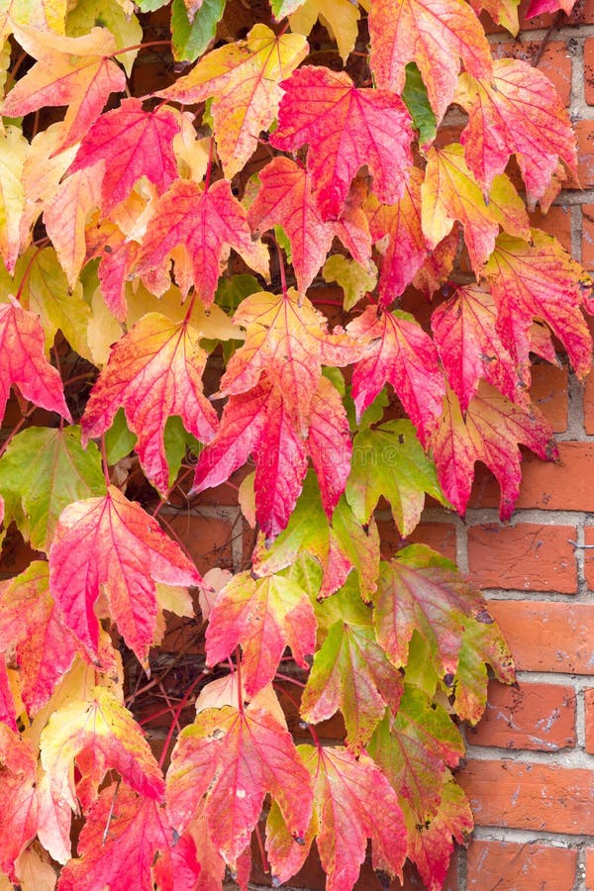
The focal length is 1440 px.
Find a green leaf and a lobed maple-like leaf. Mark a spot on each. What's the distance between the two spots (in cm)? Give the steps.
Green leaf: at (391, 474), depth ≈ 129.6 cm
Lobed maple-like leaf: at (153, 390), depth ≈ 119.4 cm
Difference across the image ≈ 21.6 cm
Depth difference = 129.6 − 119.4 = 10.2 cm
Straight-line distance = √(difference across the image² + depth difference²) = √(21.6² + 10.2²) = 23.9 cm
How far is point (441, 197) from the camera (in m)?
1.210
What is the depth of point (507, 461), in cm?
130.3
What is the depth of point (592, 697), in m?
1.322
